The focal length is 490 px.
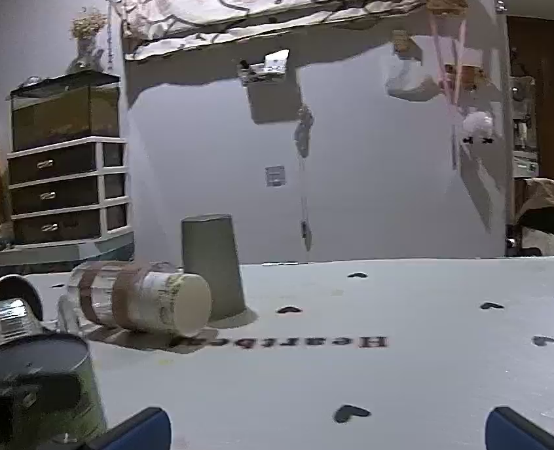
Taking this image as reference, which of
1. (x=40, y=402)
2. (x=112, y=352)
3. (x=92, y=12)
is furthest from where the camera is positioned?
(x=92, y=12)

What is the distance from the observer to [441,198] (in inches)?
52.03

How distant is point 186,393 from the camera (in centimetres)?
36.8

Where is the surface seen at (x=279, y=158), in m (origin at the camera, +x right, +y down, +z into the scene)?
(0.007, -0.193, 1.402)

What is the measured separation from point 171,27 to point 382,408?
1.337m

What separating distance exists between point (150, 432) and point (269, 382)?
27.2 centimetres

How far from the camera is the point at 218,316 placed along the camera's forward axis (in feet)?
1.814

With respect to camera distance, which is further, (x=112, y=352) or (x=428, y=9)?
(x=428, y=9)

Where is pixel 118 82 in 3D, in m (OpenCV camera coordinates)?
(-0.509, -0.461, 1.464)

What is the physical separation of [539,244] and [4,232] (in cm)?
165.6

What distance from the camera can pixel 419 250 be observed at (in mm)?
1353

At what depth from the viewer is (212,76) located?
1.406 meters

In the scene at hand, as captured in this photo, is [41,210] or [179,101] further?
[179,101]

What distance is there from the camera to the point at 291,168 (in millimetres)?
1401

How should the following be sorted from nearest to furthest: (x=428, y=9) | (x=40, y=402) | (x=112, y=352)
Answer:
(x=40, y=402), (x=112, y=352), (x=428, y=9)

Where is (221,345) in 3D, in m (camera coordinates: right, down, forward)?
(-0.055, 0.116, 0.464)

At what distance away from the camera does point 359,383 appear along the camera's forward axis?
14.08 inches

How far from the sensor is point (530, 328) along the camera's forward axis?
1.402 feet

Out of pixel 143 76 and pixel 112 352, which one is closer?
pixel 112 352

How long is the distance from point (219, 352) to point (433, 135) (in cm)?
105.3

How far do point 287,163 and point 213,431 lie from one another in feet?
3.744

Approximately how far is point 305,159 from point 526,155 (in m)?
2.442

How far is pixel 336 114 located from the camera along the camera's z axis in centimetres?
135.3
